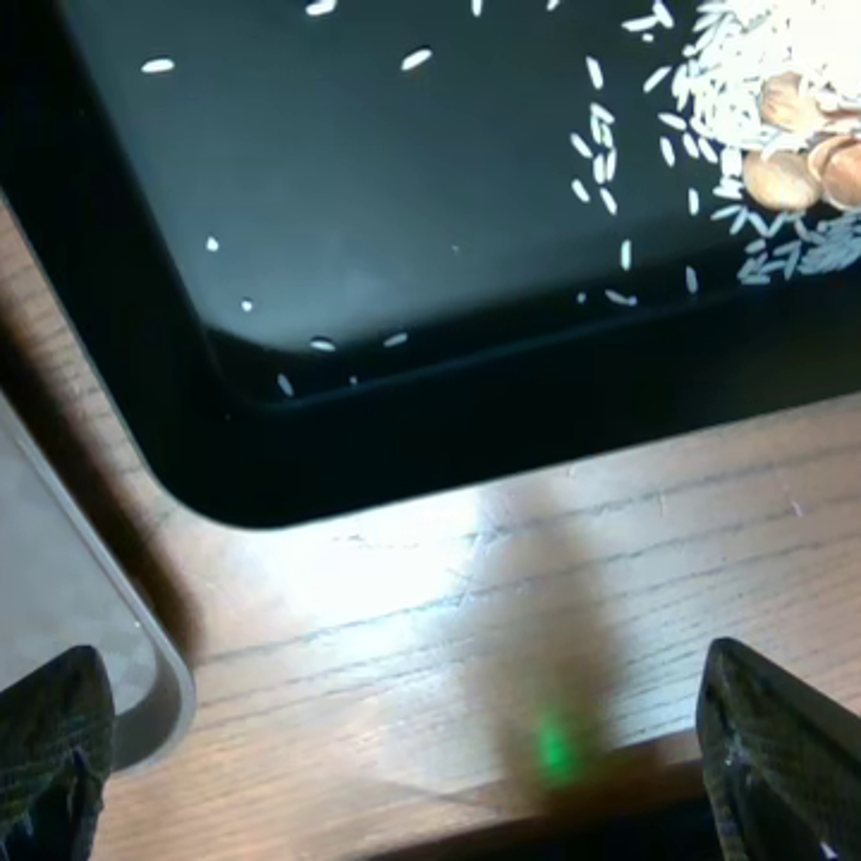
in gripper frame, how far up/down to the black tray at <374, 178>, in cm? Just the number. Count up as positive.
4.9
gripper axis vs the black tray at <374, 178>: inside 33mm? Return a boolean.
False
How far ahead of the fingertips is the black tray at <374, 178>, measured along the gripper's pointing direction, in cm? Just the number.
11.3
